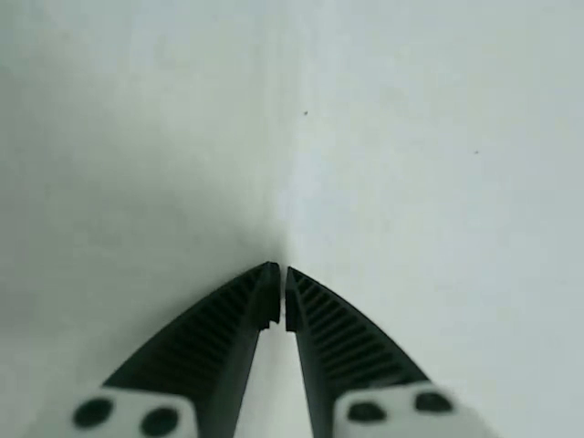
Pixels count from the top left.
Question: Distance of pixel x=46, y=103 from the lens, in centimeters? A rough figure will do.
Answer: Approx. 10 cm.

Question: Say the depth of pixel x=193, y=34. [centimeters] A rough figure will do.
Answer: Approx. 11 cm.

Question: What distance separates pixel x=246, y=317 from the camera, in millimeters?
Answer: Approx. 105 mm.

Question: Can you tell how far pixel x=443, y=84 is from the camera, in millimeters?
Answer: Approx. 121 mm.

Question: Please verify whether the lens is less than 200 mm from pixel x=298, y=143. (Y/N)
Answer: Y.

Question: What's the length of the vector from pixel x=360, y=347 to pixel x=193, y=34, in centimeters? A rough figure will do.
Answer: Approx. 9 cm.

